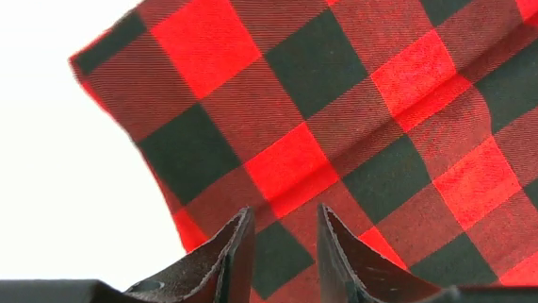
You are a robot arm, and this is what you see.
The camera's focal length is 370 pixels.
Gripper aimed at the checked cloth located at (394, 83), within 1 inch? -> No.
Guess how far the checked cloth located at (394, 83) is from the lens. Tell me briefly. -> Somewhere near 7.3 inches.
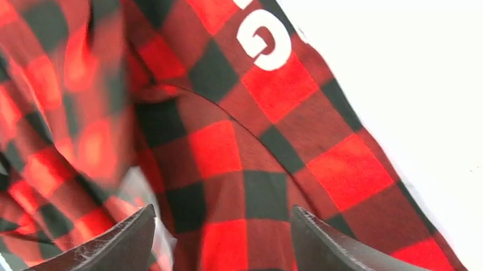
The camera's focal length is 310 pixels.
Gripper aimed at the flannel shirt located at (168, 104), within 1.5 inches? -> No.
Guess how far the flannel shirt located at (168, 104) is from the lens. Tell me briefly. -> Somewhere near 9.8 inches.
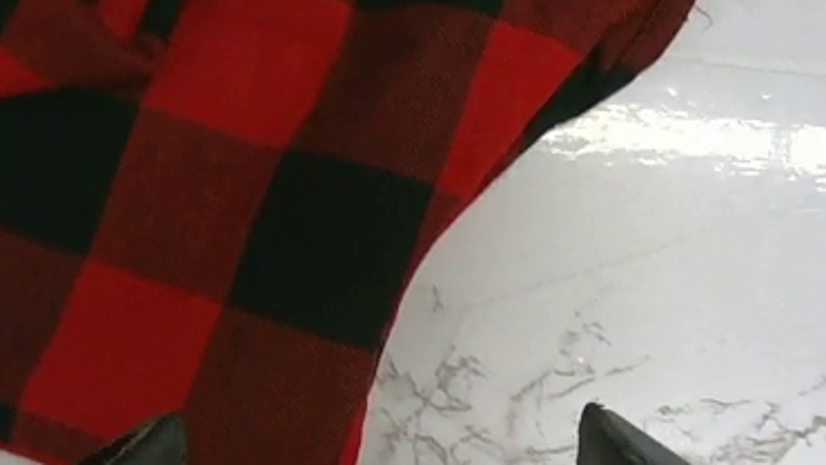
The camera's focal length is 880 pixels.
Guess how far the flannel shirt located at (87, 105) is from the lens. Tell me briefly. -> Somewhere near 8.2 inches.
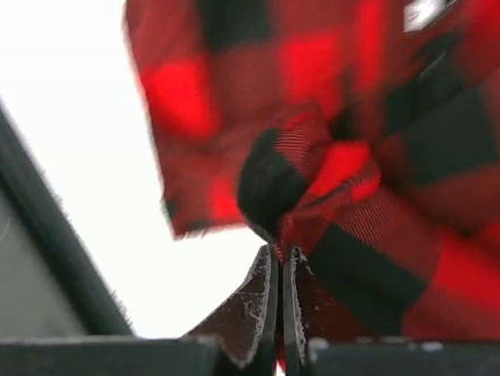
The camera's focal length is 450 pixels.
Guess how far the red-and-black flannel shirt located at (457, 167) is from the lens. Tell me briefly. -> Somewhere near 6.7 inches.
